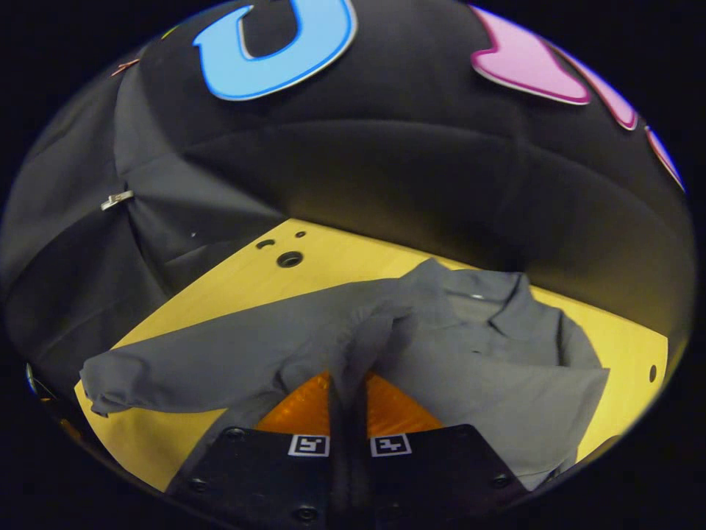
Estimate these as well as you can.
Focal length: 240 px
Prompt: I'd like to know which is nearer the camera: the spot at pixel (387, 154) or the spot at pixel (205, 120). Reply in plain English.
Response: That's the spot at pixel (387, 154).

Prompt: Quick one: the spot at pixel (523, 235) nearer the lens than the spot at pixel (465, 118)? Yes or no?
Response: no

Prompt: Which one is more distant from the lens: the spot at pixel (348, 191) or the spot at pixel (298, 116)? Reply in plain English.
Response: The spot at pixel (348, 191) is deeper.

